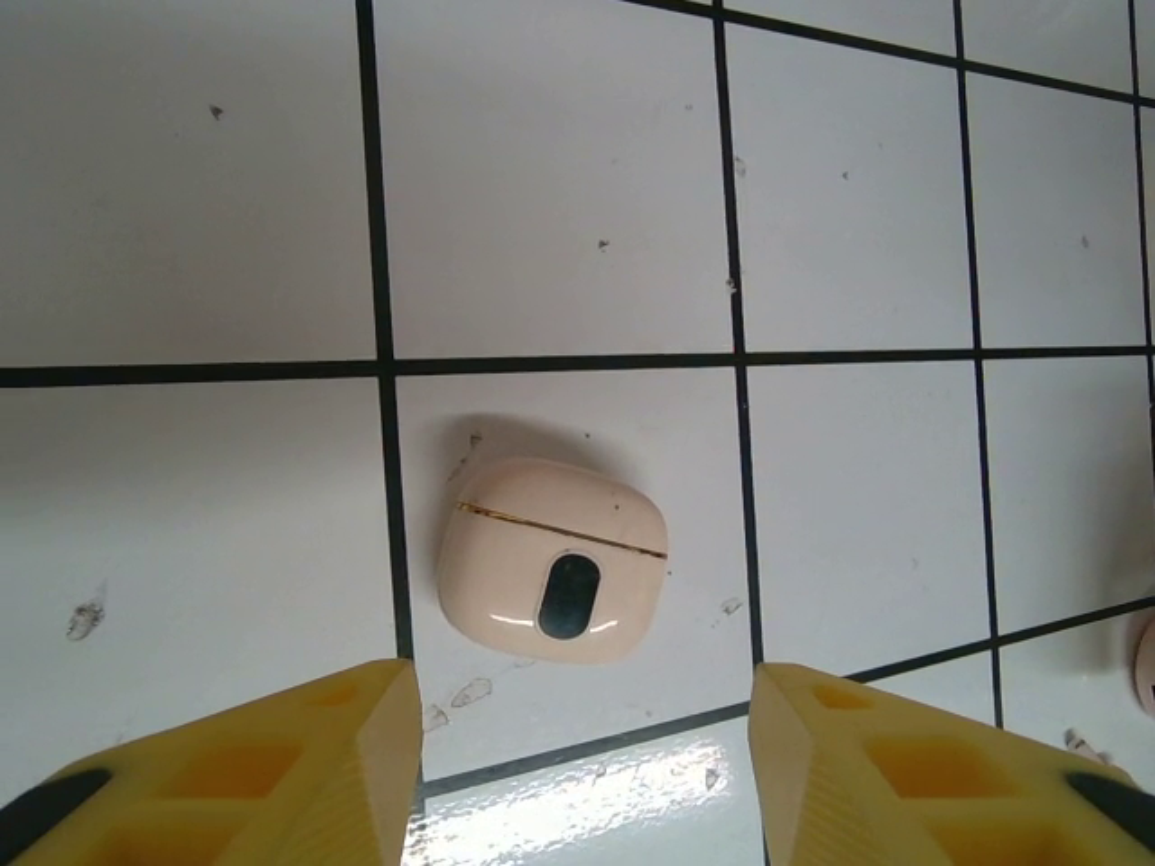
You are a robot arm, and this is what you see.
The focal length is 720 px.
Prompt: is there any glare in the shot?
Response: yeah, there's a bright reflection on the shiny tile near the bottom.

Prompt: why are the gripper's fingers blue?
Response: they're yellow, not blue

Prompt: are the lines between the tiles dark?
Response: yes, the lines between the tiles are dark.

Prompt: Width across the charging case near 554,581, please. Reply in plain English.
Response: Width-wise, the charging case near 554,581 comes in at 5.1 centimetres.

